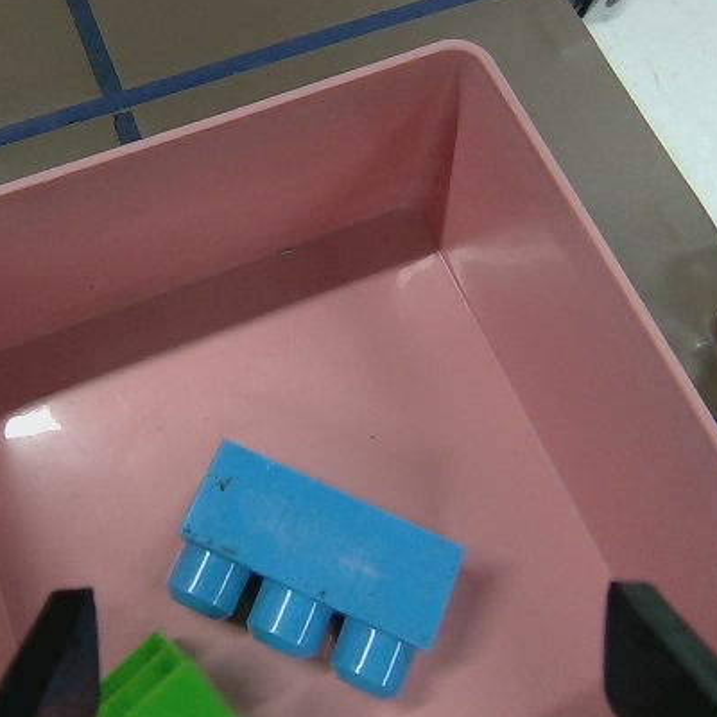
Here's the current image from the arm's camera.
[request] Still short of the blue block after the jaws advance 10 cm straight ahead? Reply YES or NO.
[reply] YES.
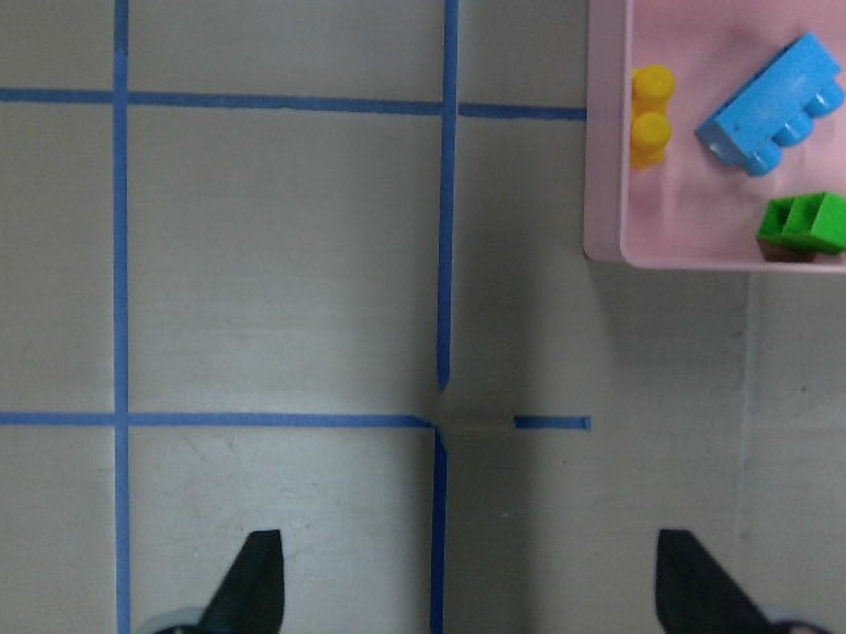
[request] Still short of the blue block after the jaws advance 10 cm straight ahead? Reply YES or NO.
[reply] YES.
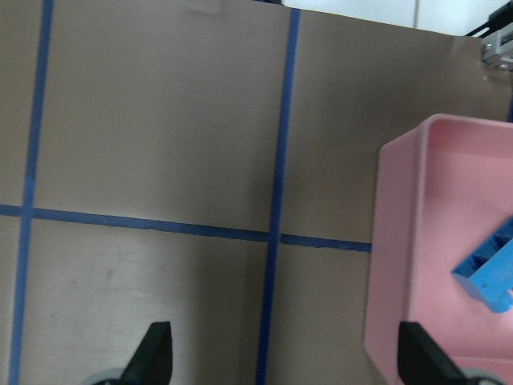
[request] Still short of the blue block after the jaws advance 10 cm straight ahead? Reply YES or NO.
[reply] YES.
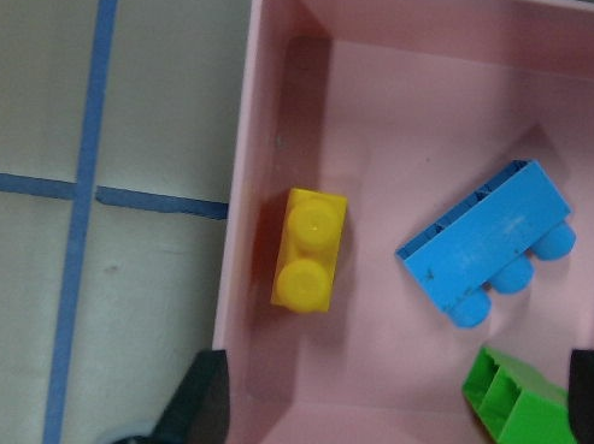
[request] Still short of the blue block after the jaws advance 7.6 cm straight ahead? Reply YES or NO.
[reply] YES.
